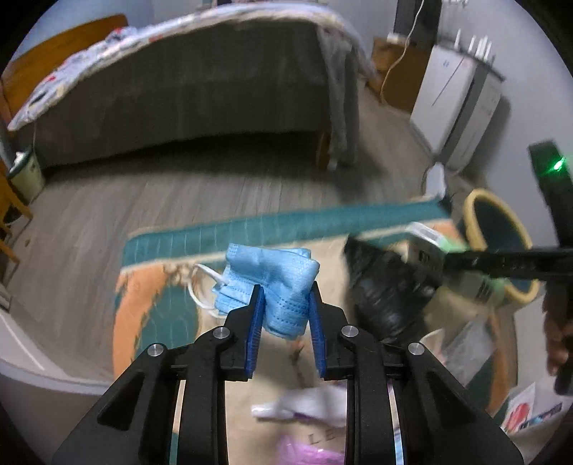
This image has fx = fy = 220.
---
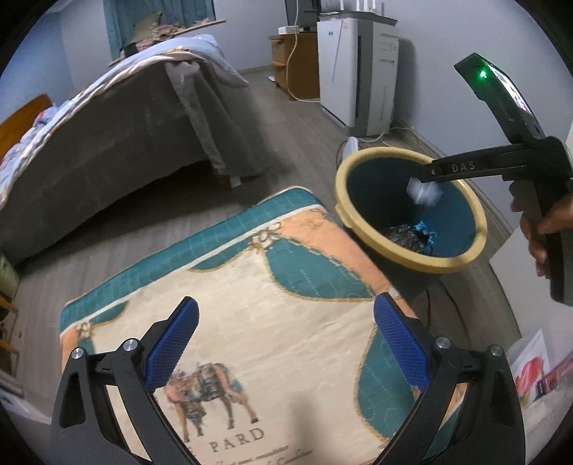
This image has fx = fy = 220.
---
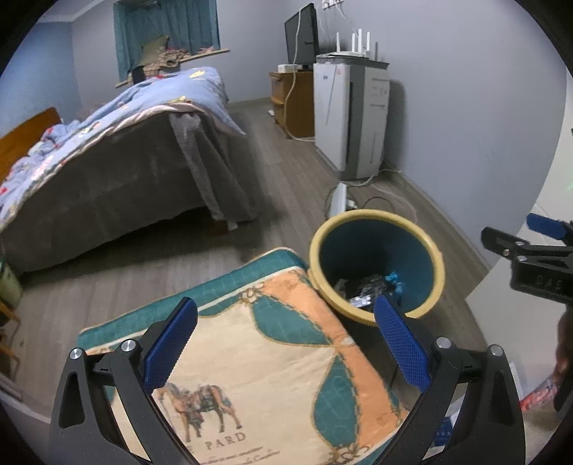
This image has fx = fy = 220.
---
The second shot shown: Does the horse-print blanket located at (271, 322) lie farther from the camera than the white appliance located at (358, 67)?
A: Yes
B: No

B: No

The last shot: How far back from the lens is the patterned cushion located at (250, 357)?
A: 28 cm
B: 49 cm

A: 28 cm

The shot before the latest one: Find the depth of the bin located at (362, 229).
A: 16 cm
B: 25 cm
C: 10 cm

B: 25 cm

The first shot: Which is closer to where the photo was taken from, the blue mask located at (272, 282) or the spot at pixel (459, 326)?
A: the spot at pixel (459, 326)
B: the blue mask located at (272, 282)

B: the blue mask located at (272, 282)

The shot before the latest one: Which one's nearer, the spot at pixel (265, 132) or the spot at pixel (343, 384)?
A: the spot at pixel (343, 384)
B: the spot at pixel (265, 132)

A: the spot at pixel (343, 384)

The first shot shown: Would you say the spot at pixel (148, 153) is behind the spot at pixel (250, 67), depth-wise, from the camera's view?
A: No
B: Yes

B: Yes

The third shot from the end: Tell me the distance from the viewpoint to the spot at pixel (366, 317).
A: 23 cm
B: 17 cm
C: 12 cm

B: 17 cm

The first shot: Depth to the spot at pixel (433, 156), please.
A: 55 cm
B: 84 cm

B: 84 cm

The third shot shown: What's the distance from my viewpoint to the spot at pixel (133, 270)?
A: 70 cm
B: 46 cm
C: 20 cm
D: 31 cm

A: 70 cm

